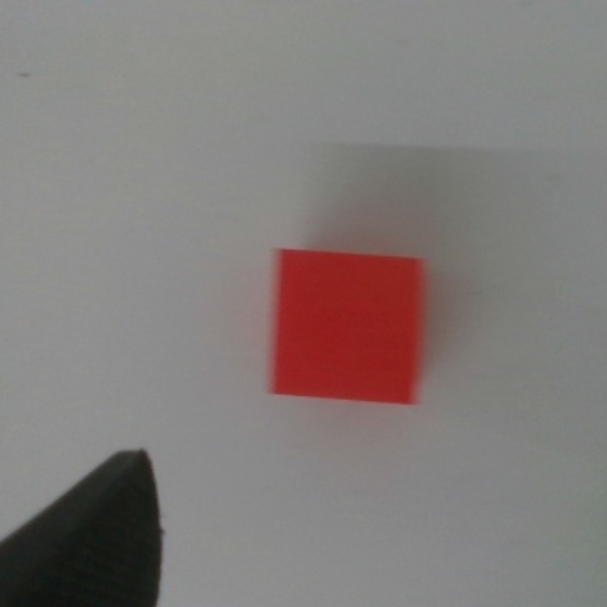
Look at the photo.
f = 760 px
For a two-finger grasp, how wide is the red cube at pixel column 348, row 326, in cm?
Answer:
5.0 centimetres
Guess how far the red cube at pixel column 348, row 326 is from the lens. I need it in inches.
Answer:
10.0 inches
